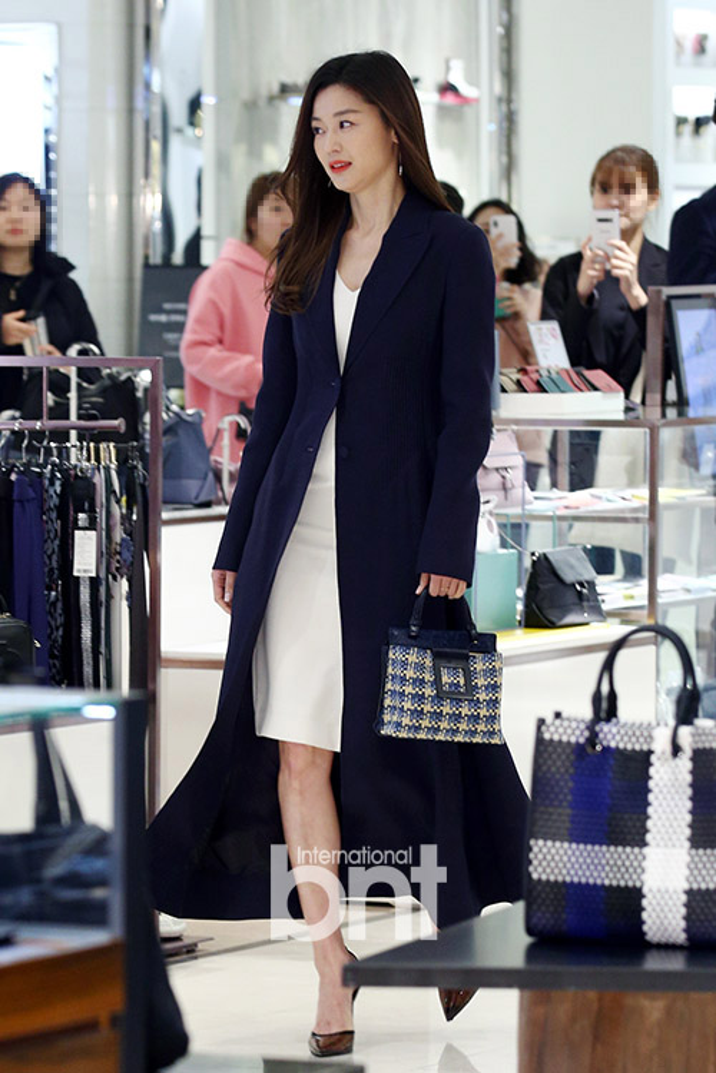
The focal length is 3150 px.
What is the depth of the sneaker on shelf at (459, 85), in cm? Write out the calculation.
Edge pixels: (457, 59), (457, 105)
Real span ≈ 24.8 cm
Span in pixels = 105 − 59 = 46 px
Distance = focal length × real span / span in pixels = 3150 × 24.8 / 46 = 1698.3 cm
